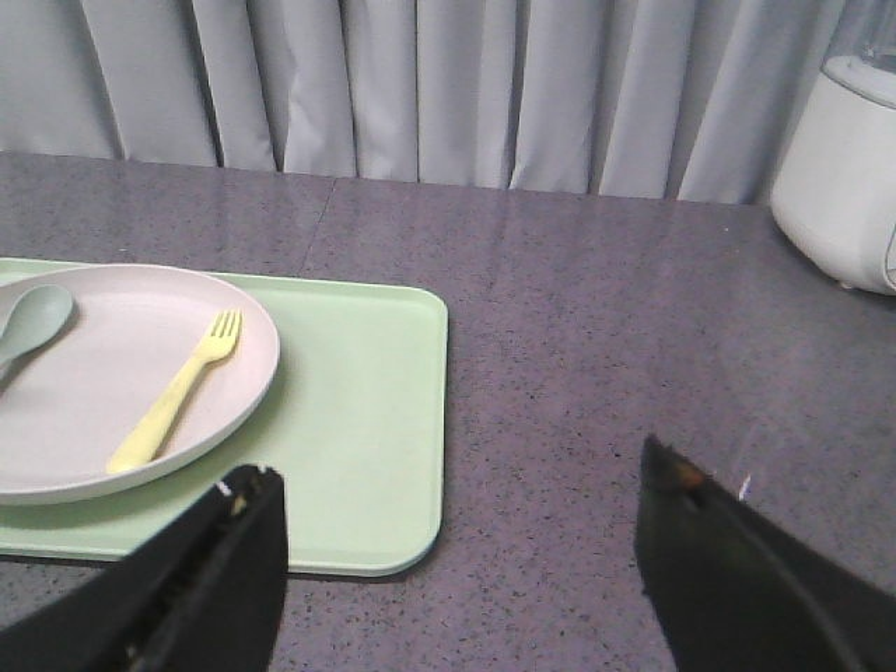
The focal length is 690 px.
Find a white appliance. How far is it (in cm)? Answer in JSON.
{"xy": [835, 185], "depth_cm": 59.8}
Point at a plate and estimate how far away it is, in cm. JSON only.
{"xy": [73, 398], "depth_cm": 43.4}
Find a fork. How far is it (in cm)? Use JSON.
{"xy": [137, 448], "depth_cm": 38.9}
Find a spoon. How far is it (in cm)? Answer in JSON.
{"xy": [38, 314], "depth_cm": 48.0}
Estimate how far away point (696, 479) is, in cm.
10.0
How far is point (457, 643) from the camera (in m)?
0.322
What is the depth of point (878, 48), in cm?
65.1
